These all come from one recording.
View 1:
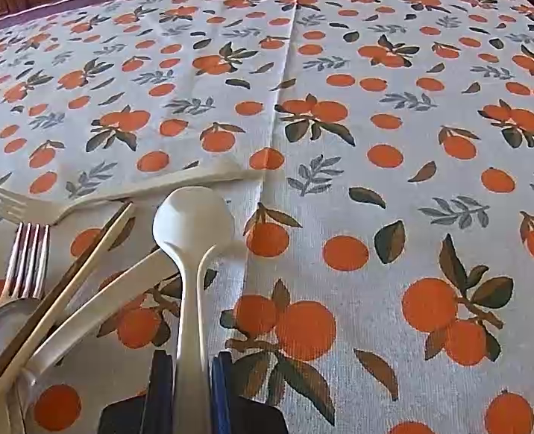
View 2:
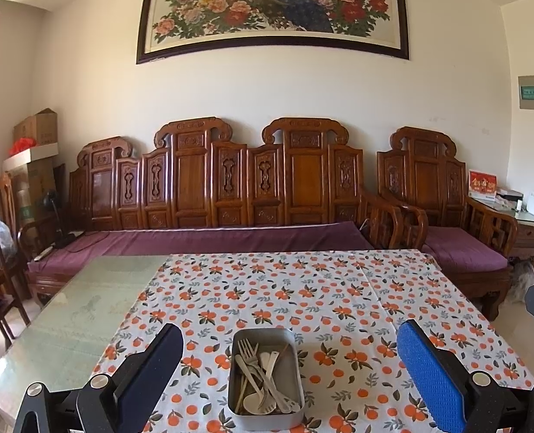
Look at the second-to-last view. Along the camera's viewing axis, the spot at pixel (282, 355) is 17.4 cm out.
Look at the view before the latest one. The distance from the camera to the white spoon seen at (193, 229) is 16.3 cm.
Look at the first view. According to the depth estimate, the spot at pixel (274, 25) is 42.5 cm from the camera.
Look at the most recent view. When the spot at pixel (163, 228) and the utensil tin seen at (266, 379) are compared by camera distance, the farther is the spot at pixel (163, 228).
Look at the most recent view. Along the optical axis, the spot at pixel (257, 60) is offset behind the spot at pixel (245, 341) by 99.0 cm.
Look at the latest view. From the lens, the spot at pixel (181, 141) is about 160.5 cm away.
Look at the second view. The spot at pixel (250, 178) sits 160.5 cm from the camera.
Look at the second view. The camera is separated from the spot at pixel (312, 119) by 154.4 cm.
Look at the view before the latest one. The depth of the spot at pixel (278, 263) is 20.9 cm.
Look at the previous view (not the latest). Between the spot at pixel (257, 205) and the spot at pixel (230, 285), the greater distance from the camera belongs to the spot at pixel (257, 205).
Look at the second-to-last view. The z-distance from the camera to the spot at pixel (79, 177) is 27.6 cm.
